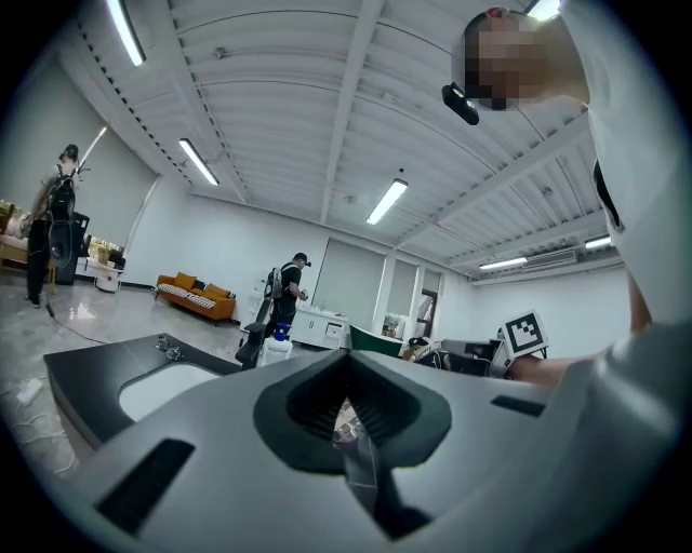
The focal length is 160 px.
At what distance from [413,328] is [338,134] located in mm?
4363

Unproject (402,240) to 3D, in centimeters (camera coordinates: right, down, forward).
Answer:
(134.8, -83.3, 371.2)

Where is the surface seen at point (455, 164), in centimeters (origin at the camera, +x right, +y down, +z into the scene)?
(134.2, -135.7, 154.7)

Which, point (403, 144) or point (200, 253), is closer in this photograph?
point (403, 144)

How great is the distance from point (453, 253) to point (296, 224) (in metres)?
4.084

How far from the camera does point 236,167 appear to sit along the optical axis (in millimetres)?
2393

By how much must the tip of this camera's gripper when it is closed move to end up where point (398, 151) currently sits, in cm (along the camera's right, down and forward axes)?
(62.9, -156.0, 154.6)

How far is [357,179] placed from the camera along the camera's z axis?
2.329m

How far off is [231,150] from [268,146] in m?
0.763

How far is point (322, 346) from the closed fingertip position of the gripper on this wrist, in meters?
3.225

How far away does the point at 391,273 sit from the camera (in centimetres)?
415.1

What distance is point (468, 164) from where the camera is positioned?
4.817 ft

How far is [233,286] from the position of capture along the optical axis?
3306 millimetres

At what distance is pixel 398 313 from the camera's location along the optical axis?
13.337ft

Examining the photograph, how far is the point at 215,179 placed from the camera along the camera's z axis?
230.1 cm

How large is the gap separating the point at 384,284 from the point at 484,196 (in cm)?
288.4

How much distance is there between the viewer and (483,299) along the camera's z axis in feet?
13.350

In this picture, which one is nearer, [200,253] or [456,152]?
[456,152]

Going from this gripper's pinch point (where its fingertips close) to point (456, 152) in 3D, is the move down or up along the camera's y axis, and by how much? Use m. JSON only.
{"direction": "up", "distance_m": 1.459}

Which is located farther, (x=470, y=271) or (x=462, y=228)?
(x=470, y=271)

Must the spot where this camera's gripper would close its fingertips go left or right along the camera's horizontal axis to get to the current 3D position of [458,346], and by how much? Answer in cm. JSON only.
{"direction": "right", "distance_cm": 20.3}

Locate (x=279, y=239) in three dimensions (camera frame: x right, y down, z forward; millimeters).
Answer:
(-1577, -858, 3668)

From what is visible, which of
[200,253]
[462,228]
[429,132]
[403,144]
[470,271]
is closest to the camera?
[429,132]

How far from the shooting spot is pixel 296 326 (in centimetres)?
296.5

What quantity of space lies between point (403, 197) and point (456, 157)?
1.063 metres

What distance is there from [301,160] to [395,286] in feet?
11.386

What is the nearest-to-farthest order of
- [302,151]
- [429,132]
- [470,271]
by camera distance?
[429,132] → [302,151] → [470,271]
